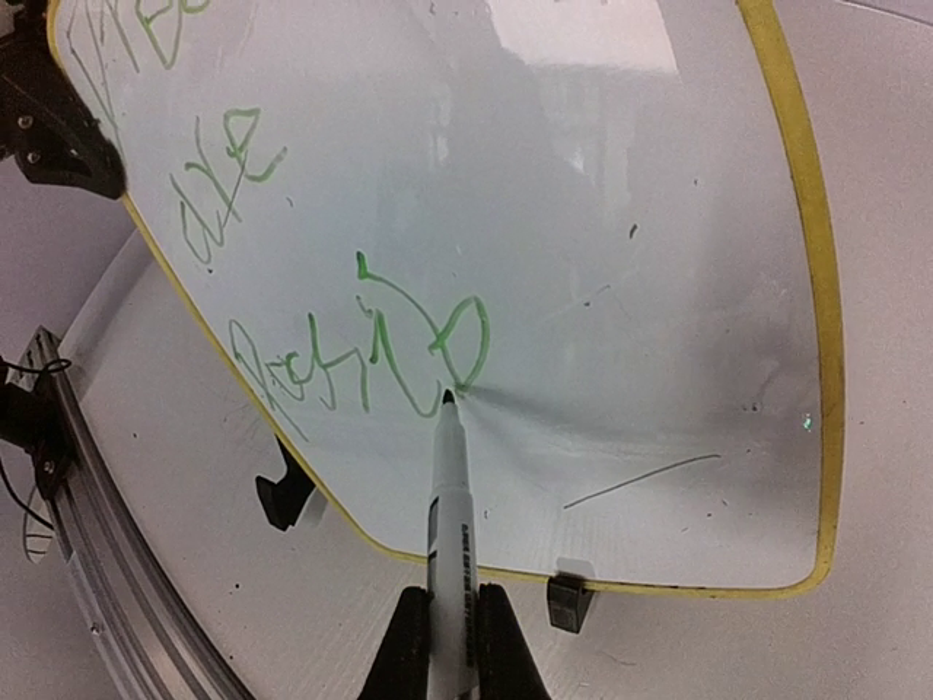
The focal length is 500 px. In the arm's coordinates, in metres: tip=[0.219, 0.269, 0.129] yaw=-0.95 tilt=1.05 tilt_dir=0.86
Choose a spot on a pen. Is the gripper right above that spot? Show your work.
Pen: at (449, 498)
Where the gripper would land: (466, 603)
Error right in the image ≈ -0.004 m
Error up in the image ≈ 0.024 m
Image right, in the arm's axes = (cos(yaw), sin(yaw)) = (cos(-0.95), sin(-0.95)) = (0.582, -0.813)
Image up, in the arm's axes = (-sin(yaw), cos(yaw)) = (0.813, 0.582)
Move = error right × image right + error up × image up = -0.004 × (0.582, -0.813) + 0.024 × (0.813, 0.582) = (0.017, 0.017) m
Target = tip + move = (0.219, 0.269) + (0.017, 0.017) = (0.236, 0.286) m
Distance to move = √(0.017² + 0.017²) = 0.024 m
Lined up (within 0.02 m)? 0.024 ≥ 0.02, so no
